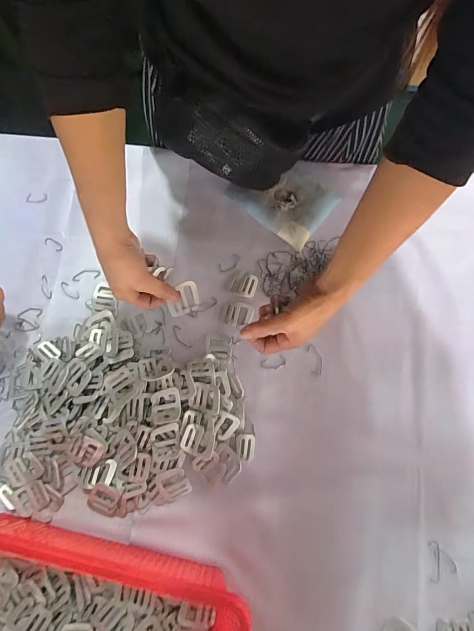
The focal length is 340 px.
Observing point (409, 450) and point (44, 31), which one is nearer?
point (44, 31)

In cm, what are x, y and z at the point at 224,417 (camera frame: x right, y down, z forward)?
(-1.8, 14.5, 47.9)

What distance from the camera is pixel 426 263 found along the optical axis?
531 mm

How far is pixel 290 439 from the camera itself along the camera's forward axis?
49.0 centimetres

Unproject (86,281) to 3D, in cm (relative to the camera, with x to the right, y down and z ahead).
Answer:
(-24.2, -5.5, 54.5)

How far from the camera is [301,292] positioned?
0.396 metres

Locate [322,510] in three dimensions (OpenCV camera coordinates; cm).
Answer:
(11.7, 26.8, 46.7)

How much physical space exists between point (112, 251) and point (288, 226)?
27.5cm

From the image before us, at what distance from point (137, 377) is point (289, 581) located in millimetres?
339

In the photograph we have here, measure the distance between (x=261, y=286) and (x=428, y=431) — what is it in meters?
0.319

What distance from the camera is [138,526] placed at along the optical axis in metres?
0.462

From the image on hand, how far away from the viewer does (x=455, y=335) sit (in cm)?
51.3

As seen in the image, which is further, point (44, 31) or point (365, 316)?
point (365, 316)

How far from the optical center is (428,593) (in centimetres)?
45.1

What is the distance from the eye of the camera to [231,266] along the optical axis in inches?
21.46

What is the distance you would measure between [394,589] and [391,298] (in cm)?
39.7

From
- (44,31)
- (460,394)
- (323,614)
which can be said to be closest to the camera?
(44,31)

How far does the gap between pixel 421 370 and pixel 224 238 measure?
1.197 feet

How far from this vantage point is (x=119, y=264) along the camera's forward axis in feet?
1.230

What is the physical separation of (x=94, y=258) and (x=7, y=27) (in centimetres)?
134.8

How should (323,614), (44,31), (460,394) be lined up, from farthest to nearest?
(460,394) → (323,614) → (44,31)

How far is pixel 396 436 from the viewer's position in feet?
1.574

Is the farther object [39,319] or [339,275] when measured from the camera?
[39,319]
